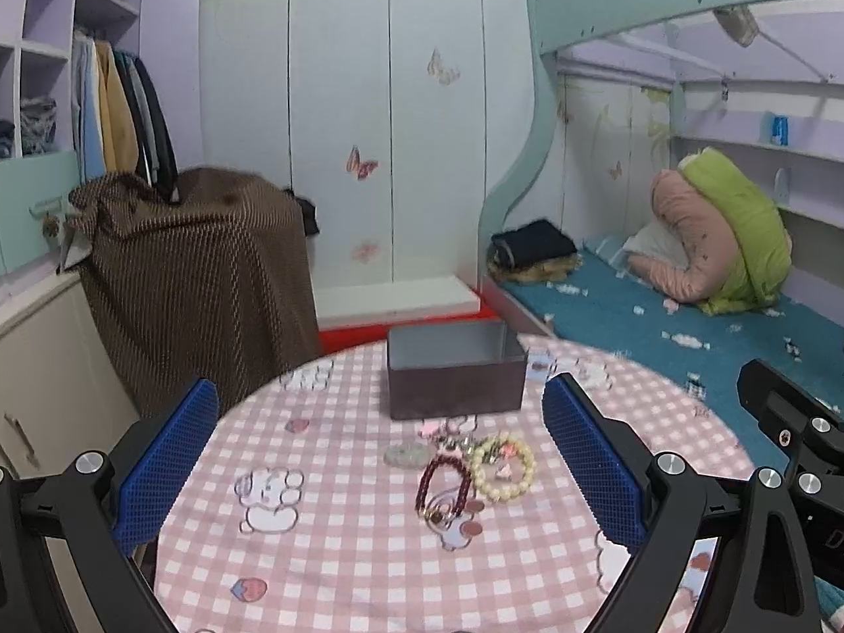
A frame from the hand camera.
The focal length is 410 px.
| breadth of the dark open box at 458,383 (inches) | 6 |
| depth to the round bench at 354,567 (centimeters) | 24 |
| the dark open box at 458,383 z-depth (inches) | 16 |
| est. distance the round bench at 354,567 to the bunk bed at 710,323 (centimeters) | 140 |
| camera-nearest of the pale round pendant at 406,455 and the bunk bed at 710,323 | pale round pendant |
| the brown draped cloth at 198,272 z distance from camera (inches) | 33 |
